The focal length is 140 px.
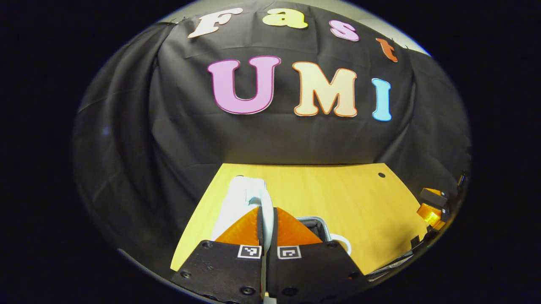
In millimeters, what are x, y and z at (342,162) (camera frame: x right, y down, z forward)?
(423, 47, 706)

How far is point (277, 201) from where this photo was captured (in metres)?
0.516

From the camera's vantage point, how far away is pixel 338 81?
0.464 m

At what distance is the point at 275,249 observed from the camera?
0.216 ft

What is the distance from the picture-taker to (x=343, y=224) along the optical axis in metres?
0.383

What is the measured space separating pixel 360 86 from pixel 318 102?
0.257m

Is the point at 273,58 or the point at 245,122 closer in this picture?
the point at 273,58

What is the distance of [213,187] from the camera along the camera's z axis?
0.583m

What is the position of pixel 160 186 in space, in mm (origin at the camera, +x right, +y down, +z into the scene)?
(-652, 210, 589)

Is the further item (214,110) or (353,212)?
(214,110)

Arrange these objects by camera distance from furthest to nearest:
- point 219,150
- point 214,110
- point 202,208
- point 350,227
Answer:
point 219,150 > point 214,110 > point 202,208 > point 350,227

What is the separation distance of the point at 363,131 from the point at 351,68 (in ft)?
1.262

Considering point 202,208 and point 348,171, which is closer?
point 202,208

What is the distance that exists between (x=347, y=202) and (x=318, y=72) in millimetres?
643

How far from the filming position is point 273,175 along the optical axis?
2.182ft

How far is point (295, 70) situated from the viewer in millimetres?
453

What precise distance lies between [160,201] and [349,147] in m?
1.146

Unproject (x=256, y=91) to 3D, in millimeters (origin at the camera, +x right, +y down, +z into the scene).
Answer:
(-55, -299, 503)

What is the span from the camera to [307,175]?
0.660 metres

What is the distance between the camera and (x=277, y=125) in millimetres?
600

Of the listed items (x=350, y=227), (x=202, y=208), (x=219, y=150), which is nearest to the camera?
(x=350, y=227)

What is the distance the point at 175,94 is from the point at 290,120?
0.603 metres

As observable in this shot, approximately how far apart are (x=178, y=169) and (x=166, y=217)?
0.377m
